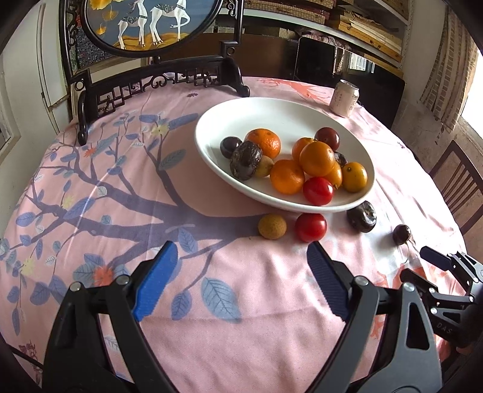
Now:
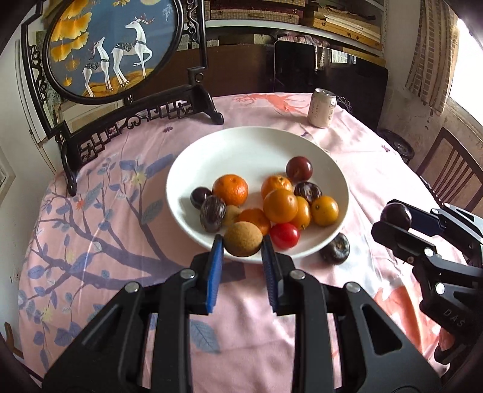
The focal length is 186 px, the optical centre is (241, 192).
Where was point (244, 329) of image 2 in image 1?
[271, 292]
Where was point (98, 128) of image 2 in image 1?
[122, 82]
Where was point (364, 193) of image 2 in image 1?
[384, 176]
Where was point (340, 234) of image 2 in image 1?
[367, 202]
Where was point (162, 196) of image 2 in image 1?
[186, 145]
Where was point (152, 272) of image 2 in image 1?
[166, 219]
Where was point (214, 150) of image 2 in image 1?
[243, 113]
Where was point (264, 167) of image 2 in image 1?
[293, 134]
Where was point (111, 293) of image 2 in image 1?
[110, 241]
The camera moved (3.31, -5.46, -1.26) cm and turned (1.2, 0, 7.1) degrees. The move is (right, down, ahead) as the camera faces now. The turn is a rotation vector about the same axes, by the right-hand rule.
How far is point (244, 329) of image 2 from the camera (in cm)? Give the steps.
Match in image 1: (271, 292)
Lens distortion: too large to triangulate
Estimated depth ≈ 15.1 cm
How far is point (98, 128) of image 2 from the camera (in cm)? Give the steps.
Match in image 1: (122, 82)
Lens distortion: too large to triangulate
Estimated depth ≈ 29.6 cm
